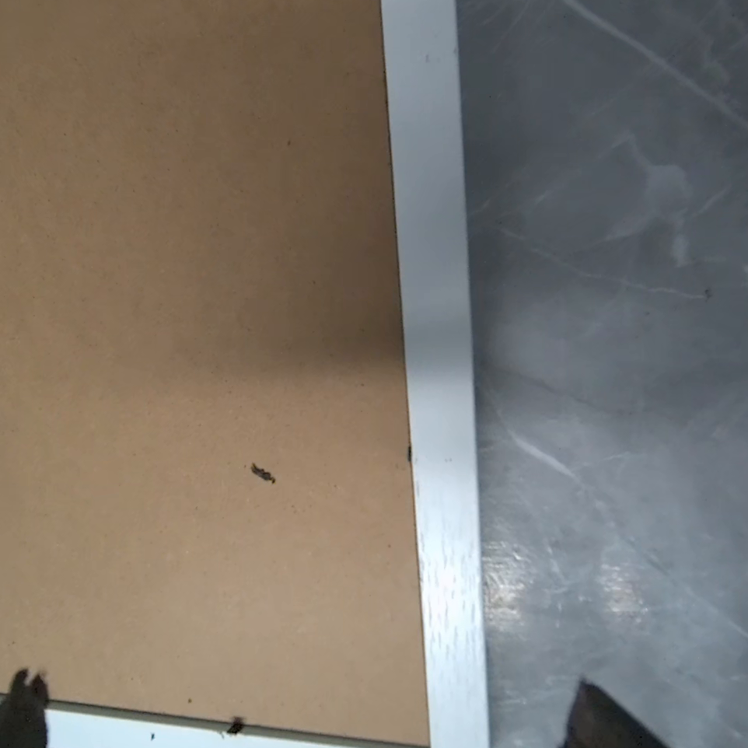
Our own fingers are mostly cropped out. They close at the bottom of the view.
**Shift needed to aim at the brown backing board at [32, 191], excluding any forward motion? [centimetres]**
Move 9.4cm to the left and 7.1cm up to align with the brown backing board at [32, 191].

**How much approach distance remains between the fingertips and the brown backing board at [32, 191]? [centimetres]**
13.9cm or so.

